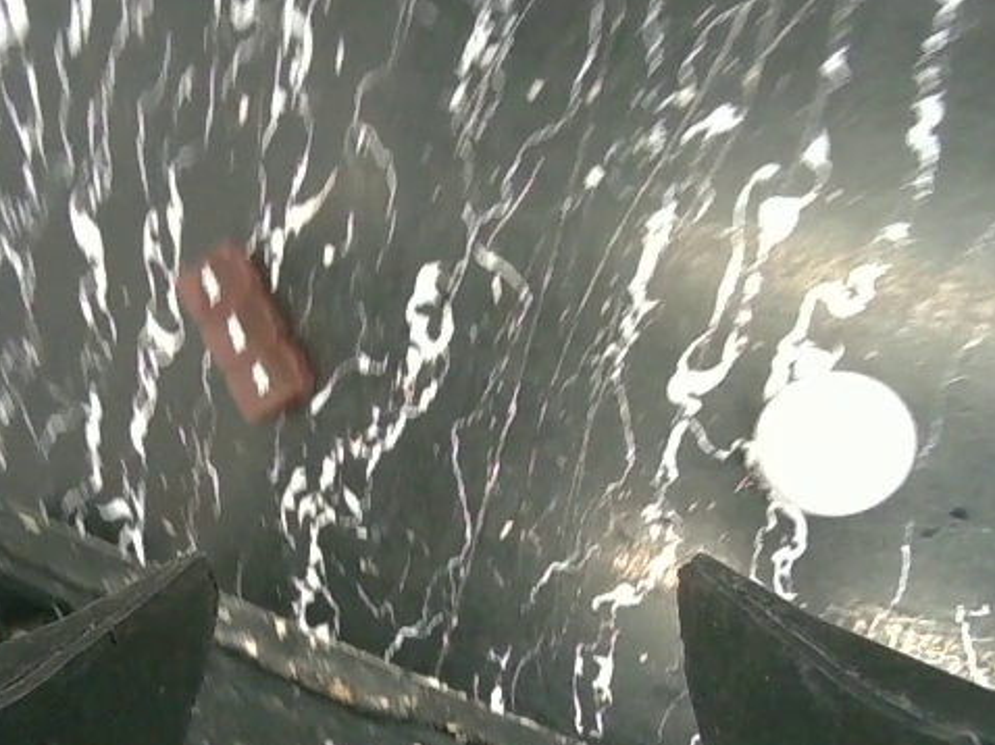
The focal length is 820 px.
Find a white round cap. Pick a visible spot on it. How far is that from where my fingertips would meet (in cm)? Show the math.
Where the fingertips would meet: pixel (442, 576), depth: about 14.9 cm
White round cap: pixel (835, 433), depth: about 26.0 cm
Forward = object depth - fingertip depth = 26.0 - 14.9 = 11.1 cm
Right of the fingertips: about 12.5 cm
Down from the fingertips: about -3.1 cm
Total distance = sqrt(forward^2 + right^2 + down^2) = sqrt(11.1^2 + 12.5^2 + (-3.1)^2) = 17.0 cm
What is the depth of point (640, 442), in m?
0.368
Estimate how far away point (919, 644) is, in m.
0.336
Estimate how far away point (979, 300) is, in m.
0.315
